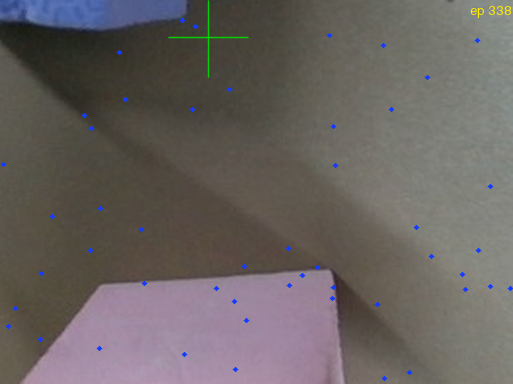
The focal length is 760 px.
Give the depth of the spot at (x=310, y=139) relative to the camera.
roughly 18.0 cm
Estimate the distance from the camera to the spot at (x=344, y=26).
roughly 17.2 cm
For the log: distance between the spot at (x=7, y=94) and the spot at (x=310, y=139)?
roughly 7.7 cm
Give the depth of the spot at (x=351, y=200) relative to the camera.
roughly 18.2 cm
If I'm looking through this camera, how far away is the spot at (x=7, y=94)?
roughly 18.7 cm
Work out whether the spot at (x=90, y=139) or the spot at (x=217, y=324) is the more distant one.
the spot at (x=90, y=139)
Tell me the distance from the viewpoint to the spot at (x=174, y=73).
roughly 18.0 cm
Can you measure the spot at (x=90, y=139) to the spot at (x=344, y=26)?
roughly 6.8 cm
